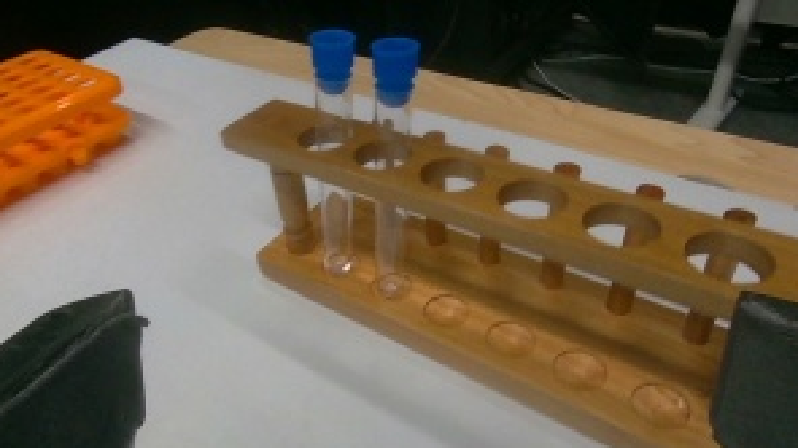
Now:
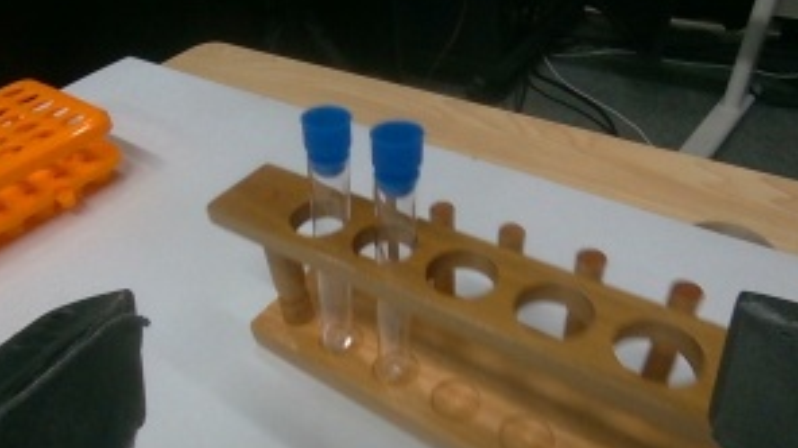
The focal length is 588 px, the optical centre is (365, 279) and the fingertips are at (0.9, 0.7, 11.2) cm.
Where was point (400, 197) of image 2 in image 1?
[397, 108]
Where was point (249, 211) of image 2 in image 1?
[259, 133]
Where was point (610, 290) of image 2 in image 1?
[583, 183]
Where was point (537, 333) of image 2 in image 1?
[525, 217]
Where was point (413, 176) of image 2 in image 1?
[409, 88]
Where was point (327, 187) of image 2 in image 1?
[331, 115]
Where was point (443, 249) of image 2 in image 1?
[435, 158]
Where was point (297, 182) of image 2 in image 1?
[304, 112]
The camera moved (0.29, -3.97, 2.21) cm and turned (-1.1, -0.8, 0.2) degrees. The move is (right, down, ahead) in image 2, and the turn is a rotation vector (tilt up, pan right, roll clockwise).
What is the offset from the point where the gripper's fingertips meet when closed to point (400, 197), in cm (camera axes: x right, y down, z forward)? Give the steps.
Same point in image 1: (397, 108)
Lens distortion: small
Corrected for the turn = (397, 108) rotated by (1.1, 0.8, -0.2) degrees = (405, 95)
Disparity in y = 95 - 197 = -102 px
Pixels from centre = 95 - 279 = -184 px
Depth = (focal length * move down - pixels from centre * move ahead) / disparity = (588 * (-3.97) - (-184) * 2.21) / (-102) = (-2334.36 - (-406.64)) / (-102) = -1927.72 / (-102) = 18.9 cm
Right of the camera = (x - centre x) * depth / focal length = (400 - 365) * 18.9 / 588 = 1.1 cm
Down from the camera = (y - centre y) * depth / focal length = (197 - 279) * 18.9 / 588 = -2.6 cm
From the fingertips = (right, down, depth) - fingertips = (1.1, -2.6, 18.9) - (0.9, 0.7, 11.2) = (0.2, -3.3, 7.7) cm
Between the fingers? no
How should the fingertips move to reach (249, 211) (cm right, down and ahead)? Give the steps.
Same point in image 1: (259, 133)
Lens distortion: small
Corrected for the turn = (259, 133) rotated by (1.1, 0.8, -0.2) degrees = (266, 122)
Disparity in y = 122 - 211 = -89 px
Pixels from centre = 122 - 279 = -157 px
Depth = (focal length * move down - pixels from centre * move ahead) / disparity = (588 * (-3.97) - (-157) * 2.21) / (-89) = (-2334.36 - (-346.97)) / (-89) = -1987.39 / (-89) = 22.3 cm
Right of the camera = (x - centre x) * depth / focal length = (249 - 365) * 22.3 / 588 = -4.4 cm
Down from the camera = (y - centre y) * depth / focal length = (211 - 279) * 22.3 / 588 = -2.6 cm
From the fingertips = (right, down, depth) - fingertips = (-4.4, -2.6, 22.3) - (0.9, 0.7, 11.2) = (-5.3, -3.3, 11.1) cm
Between the fingers? no
